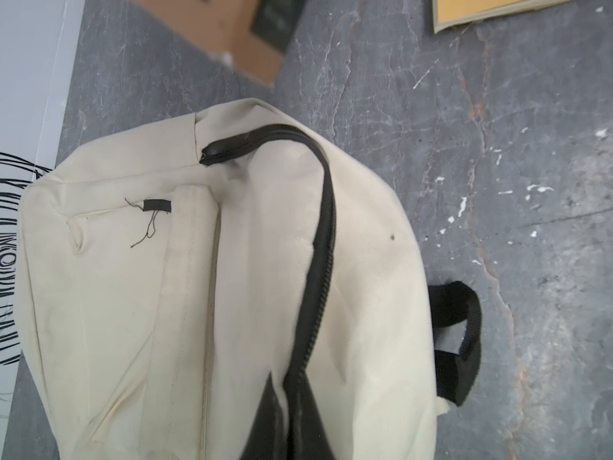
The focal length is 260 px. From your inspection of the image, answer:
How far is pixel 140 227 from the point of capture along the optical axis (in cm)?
24.4

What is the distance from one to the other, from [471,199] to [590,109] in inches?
3.03

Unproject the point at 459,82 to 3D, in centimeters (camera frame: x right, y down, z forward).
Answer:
(10.7, -9.7, 19.1)

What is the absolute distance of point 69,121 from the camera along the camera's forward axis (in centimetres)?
35.8

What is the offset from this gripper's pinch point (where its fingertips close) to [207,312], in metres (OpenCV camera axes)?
(-0.075, 0.012, 0.110)

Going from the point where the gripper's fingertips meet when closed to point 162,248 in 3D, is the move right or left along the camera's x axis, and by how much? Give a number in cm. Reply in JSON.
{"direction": "left", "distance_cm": 13.2}

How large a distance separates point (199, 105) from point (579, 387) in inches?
14.37

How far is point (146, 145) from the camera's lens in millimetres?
244

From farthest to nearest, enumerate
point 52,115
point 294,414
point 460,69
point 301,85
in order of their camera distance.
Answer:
point 52,115 → point 301,85 → point 460,69 → point 294,414

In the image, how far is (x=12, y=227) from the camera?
36.6cm

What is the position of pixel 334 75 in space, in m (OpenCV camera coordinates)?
(0.023, -0.123, 0.223)

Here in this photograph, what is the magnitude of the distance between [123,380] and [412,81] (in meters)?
0.36

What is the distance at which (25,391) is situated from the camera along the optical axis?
356 millimetres

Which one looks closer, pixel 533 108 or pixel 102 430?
pixel 533 108

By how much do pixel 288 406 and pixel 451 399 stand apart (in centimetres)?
11.9

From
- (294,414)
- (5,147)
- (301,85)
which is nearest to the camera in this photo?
(294,414)

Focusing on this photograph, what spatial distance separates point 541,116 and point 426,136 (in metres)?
0.07

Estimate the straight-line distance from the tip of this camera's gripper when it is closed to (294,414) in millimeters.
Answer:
23

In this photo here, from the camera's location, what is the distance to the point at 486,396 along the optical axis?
0.17m

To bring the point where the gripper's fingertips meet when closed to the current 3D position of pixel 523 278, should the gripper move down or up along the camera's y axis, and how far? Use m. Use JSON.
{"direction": "up", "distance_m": 0.023}

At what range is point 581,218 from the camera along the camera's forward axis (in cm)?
16.4

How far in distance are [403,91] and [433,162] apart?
2.27 inches

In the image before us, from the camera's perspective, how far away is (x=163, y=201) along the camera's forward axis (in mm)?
238

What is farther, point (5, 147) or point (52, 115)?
point (52, 115)

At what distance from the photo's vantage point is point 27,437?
1.138 feet

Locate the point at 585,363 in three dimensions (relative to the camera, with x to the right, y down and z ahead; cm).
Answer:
(16.0, 7.2, 15.9)

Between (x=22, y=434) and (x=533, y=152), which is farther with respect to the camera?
(x=22, y=434)
